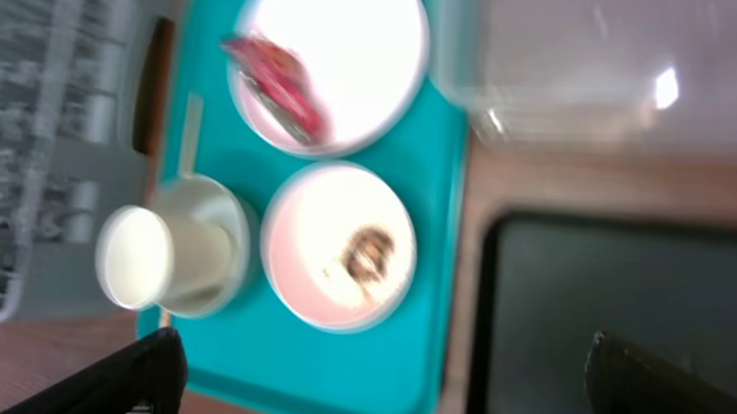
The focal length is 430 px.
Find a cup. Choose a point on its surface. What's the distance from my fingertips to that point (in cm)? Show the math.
Where the fingertips would meet: pixel (383, 353), depth ≈ 9.5 cm
Cup: pixel (164, 259), depth ≈ 31.7 cm
Ahead = object depth - fingertip depth = 31.7 - 9.5 = 22.2 cm
Right of the fingertips ≈ -16.4 cm
Down from the fingertips ≈ 1.2 cm
Straight-line distance = √(ahead² + right² + down²) = √(22.2² + (-16.4)² + 1.2²) = 27.6 cm
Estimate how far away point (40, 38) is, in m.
0.502
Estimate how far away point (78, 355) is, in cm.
46.4
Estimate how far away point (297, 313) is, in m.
0.324
